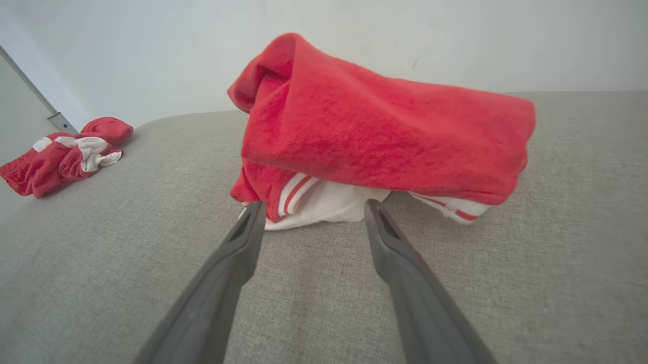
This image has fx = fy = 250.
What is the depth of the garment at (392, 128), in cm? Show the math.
Actual size ≈ 12.9 cm
Edge pixels: (245, 132), (534, 125)
Size in the image = √((534 − 245)² + (132 − 125)²) = 289 px
Distance from the camera = focal length × actual size ÷ size in the image = 250 × 12.9 ÷ 289 = 11.2 cm
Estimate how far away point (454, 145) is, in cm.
10.4
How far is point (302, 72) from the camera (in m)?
0.110
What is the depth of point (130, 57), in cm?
62.3
